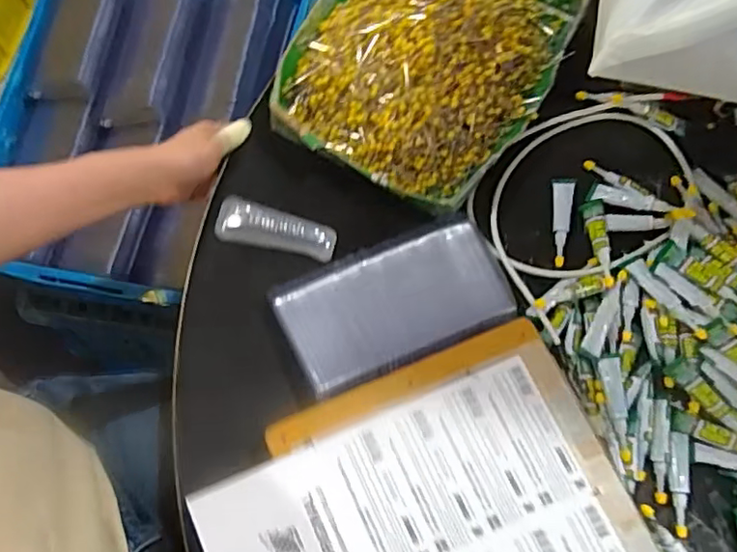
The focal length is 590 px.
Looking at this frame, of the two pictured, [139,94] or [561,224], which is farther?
[139,94]

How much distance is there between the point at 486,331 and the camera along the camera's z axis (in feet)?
1.61

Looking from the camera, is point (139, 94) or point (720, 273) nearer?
point (720, 273)

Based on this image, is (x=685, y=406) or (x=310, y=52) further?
(x=310, y=52)

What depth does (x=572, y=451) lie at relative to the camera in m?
0.45

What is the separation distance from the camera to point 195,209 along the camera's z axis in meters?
0.78

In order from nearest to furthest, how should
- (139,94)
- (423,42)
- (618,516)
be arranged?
(618,516) < (423,42) < (139,94)

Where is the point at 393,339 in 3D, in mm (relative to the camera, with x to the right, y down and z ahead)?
(19, 54, 489)

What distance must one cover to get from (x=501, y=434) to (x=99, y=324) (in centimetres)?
59.2

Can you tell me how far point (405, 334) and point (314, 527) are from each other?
0.17 meters

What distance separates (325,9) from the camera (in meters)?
0.61

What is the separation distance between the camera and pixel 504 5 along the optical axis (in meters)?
0.61

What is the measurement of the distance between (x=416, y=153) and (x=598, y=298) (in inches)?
7.99

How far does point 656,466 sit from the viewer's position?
49.1cm

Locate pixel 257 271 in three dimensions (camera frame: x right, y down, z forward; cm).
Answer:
(-10.4, -0.3, 53.6)

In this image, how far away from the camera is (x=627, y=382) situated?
1.661 feet

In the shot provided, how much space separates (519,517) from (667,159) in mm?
371

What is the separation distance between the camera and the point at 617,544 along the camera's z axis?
0.43 metres

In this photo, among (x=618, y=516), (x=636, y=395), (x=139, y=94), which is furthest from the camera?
(x=139, y=94)

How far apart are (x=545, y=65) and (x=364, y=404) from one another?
377 mm

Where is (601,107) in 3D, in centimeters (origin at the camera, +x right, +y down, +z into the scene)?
(21.8, -15.7, 60.8)

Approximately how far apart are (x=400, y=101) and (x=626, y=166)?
0.23 meters

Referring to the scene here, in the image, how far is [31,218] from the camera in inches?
17.30
